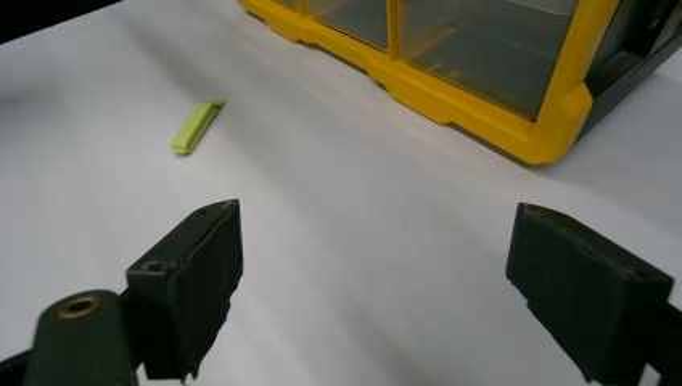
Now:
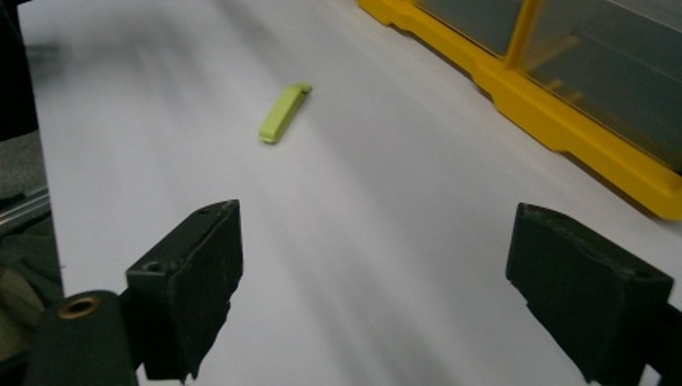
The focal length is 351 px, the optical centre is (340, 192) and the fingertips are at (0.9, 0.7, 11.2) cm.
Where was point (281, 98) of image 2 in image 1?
[192, 113]
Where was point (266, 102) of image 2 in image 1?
[178, 118]
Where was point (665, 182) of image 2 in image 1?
[523, 130]
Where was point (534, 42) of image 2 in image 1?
[412, 34]
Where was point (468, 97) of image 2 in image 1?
[368, 91]
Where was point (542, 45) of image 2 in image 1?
[421, 36]
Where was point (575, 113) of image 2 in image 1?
[453, 88]
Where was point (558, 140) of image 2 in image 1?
[444, 114]
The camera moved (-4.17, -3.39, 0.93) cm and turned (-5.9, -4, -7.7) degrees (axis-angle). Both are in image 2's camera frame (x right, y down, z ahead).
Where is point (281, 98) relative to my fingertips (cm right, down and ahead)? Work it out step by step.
In image 1: (192, 113)
Lens distortion: small
Without the rotation = (192, 113) rotated by (5.9, 4, 7.7) degrees = (230, 59)
Shift in x = 230 − 281 = -51 px
Pixels from centre = 230 − 340 = -110 px
Depth = (focal length × move right − pixels from centre × move ahead) ÷ shift = (351 × (-4.17) − (-110) × 0.93) ÷ (-51) = (-1463.67 − (-102.3)) ÷ (-51) = -1361.37 ÷ (-51) = 26.7 cm
Right of the camera = (x − centre x) × depth ÷ focal length = (281 − 340) × 26.7 ÷ 351 = -4.5 cm
Down from the camera = (y − centre y) × depth ÷ focal length = (98 − 192) × 26.7 ÷ 351 = -7.2 cm
Offset = (right, down, depth) − fingertips = (-4.5, -7.2, 26.7) − (0.9, 0.7, 11.2) = (-5.4, -7.9, 15.5) cm
Between the fingers? no
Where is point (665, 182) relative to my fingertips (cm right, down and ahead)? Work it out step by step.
In image 1: (523, 130)
Lens distortion: small
Without the rotation = (523, 130) rotated by (5.9, 4, 7.7) degrees = (569, 117)
Shift in x = 569 − 665 = -96 px
Pixels from centre = 569 − 340 = 229 px
Depth = (focal length × move right − pixels from centre × move ahead) ÷ shift = (351 × (-4.17) − 229 × 0.93) ÷ (-96) = (-1463.67 − 212.97) ÷ (-96) = -1676.64 ÷ (-96) = 17.5 cm
Right of the camera = (x − centre x) × depth ÷ focal length = (665 − 340) × 17.5 ÷ 351 = 16.2 cm
Down from the camera = (y − centre y) × depth ÷ focal length = (182 − 192) × 17.5 ÷ 351 = -0.5 cm
Offset = (right, down, depth) − fingertips = (16.2, -0.5, 17.5) − (0.9, 0.7, 11.2) = (15.3, -1.2, 6.3) cm
Between the fingers? no
